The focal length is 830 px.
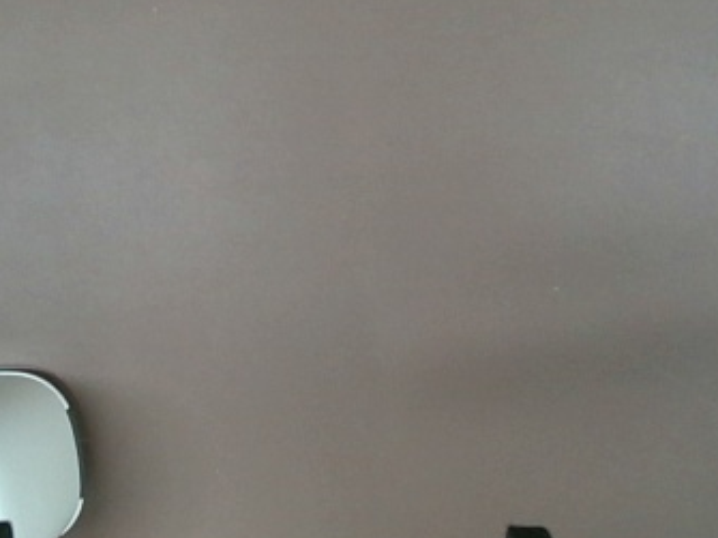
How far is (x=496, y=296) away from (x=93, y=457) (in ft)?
1.091

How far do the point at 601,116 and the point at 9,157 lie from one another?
44.6cm

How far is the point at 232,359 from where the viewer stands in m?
0.630

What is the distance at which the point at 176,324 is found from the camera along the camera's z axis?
62.7 centimetres

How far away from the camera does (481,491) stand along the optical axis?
64.6 cm

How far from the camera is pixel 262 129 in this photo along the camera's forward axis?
2.031 ft

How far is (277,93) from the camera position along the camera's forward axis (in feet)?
2.027

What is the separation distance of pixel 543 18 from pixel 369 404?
317 mm

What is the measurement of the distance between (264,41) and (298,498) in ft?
1.141

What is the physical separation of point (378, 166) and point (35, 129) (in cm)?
26.0

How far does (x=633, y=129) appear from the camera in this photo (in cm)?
63.1

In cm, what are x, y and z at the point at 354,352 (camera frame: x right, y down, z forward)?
(-0.4, 6.3, 63.4)

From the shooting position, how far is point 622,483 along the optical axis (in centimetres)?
65.0

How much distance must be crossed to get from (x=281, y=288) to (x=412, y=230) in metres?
0.108

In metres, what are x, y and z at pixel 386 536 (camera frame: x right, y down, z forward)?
(0.021, 0.207, 0.645)

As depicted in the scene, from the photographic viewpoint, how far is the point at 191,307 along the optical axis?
0.626m

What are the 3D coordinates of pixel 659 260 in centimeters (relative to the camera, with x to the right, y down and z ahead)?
(22.5, -0.6, 63.9)

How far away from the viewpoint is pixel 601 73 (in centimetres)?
62.7
